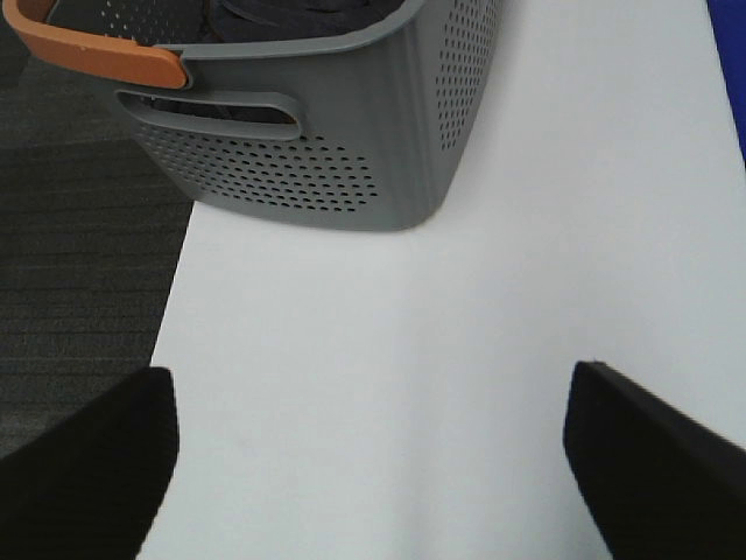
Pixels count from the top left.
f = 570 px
Centering the tool tip on the perforated grey basket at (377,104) calls for a sideways translation of 0.6 centimeters to the right.
